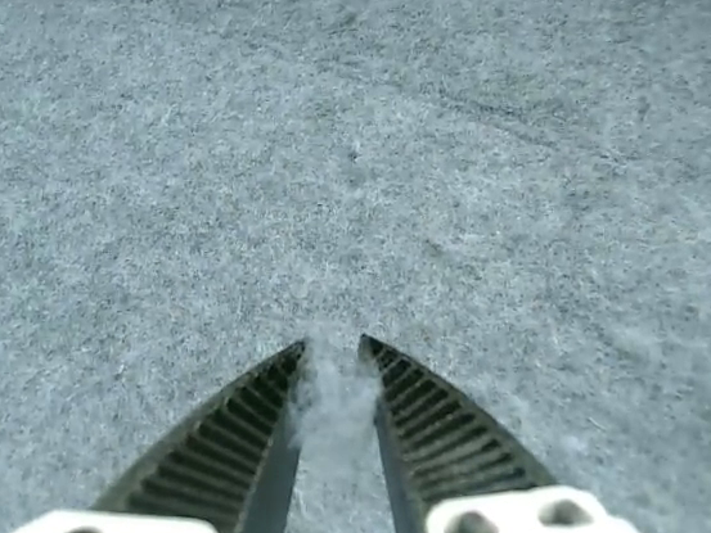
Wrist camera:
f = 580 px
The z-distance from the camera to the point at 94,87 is 26.8cm.
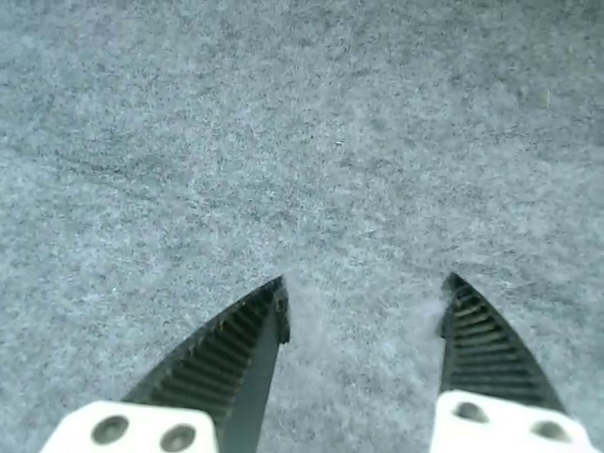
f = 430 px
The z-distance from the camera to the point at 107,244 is 17.3cm.
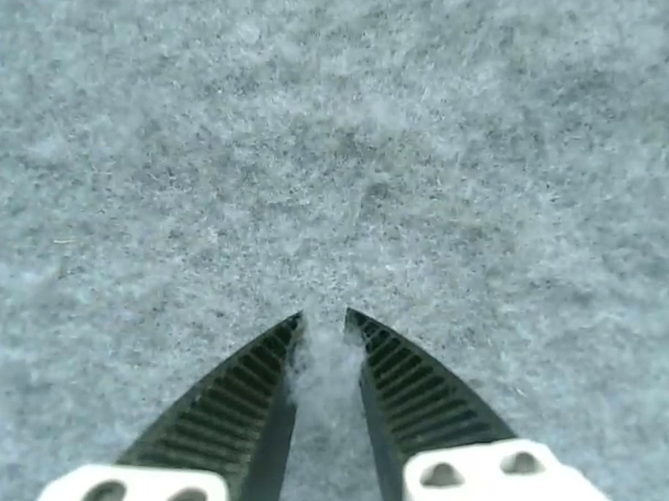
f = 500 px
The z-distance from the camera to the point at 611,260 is 13.0cm.
